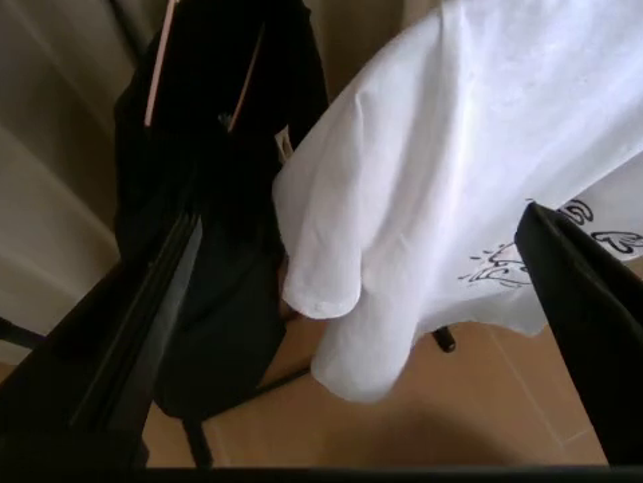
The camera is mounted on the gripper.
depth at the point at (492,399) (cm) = 119.8
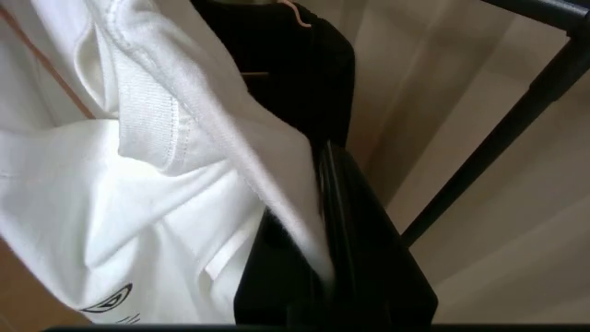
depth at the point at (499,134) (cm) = 26.2
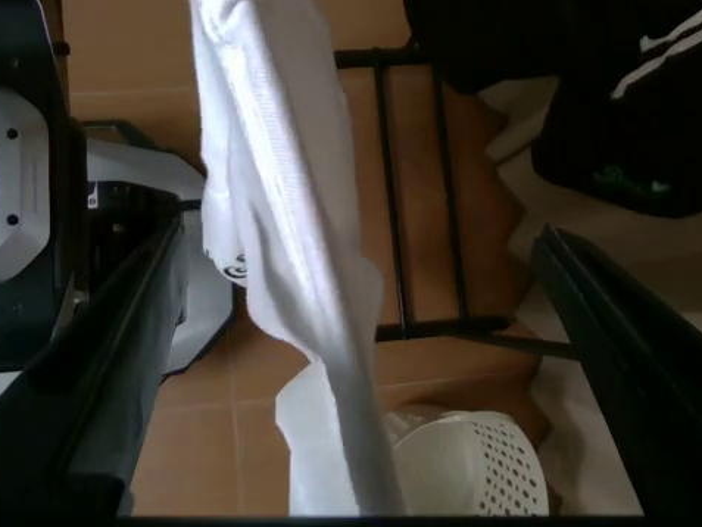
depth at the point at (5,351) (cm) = 32.3
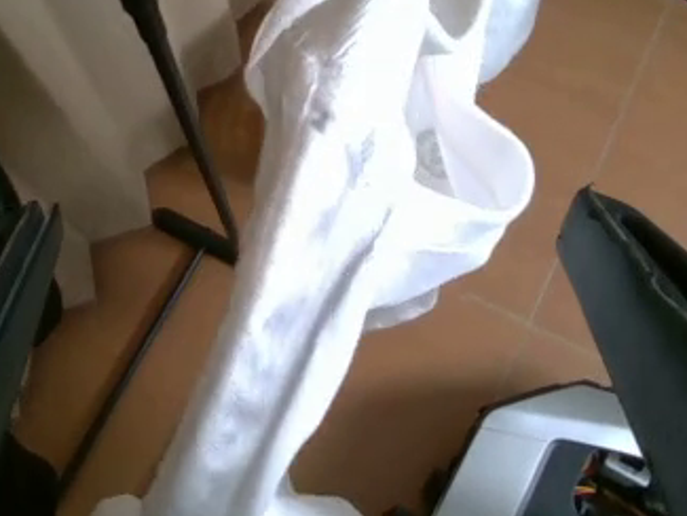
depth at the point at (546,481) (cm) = 102.8
